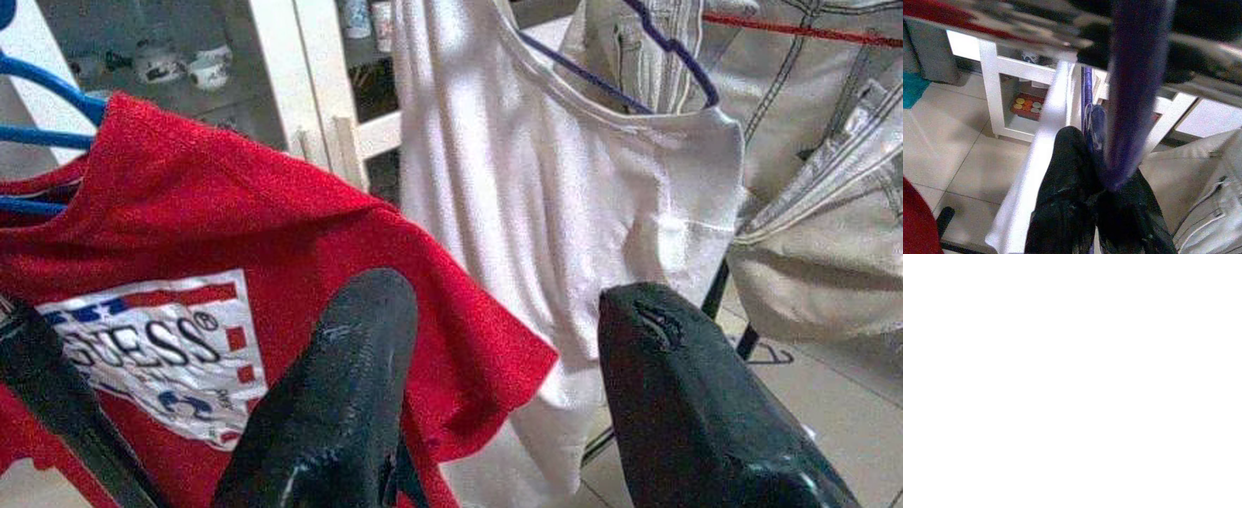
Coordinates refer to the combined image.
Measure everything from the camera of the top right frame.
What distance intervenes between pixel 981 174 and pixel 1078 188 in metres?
0.901

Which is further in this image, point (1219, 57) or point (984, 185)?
point (984, 185)

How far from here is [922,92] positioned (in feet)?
3.376

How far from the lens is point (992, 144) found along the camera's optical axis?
0.946 metres

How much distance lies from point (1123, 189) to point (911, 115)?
3.836ft

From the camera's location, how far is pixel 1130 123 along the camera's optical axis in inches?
2.43

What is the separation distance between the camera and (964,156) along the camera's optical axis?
88.7cm

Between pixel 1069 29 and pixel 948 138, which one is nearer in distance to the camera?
pixel 1069 29

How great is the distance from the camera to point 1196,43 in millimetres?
57

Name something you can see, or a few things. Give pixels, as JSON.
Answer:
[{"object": "purple hanger", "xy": [1136, 90]}]

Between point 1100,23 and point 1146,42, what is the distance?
0.59 inches

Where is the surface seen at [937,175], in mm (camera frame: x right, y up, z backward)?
(-524, -195, -829)

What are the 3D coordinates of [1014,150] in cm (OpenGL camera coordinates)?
(-25.7, -11.2, -94.9)

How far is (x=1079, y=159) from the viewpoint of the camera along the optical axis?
6.7cm

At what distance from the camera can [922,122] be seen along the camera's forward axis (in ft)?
3.120

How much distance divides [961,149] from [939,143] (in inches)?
3.88

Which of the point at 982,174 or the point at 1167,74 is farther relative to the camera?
the point at 982,174

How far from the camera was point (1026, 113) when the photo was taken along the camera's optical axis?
901mm
